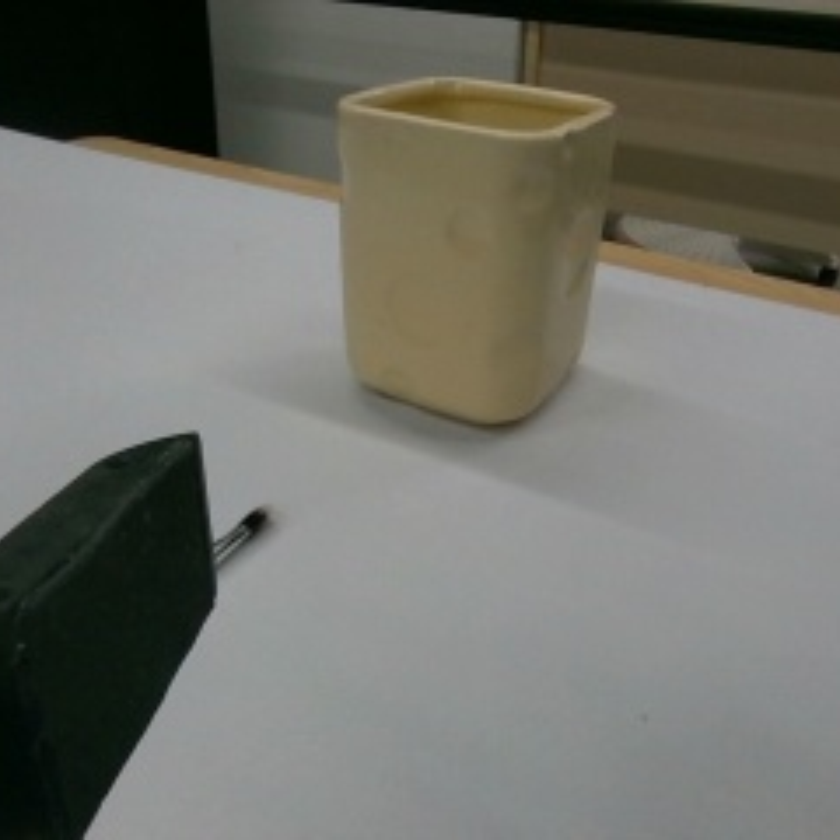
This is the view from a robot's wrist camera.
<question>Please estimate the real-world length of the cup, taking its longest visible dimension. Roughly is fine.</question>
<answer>approx. 0.13 metres</answer>
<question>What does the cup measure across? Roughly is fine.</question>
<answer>approx. 0.10 metres</answer>
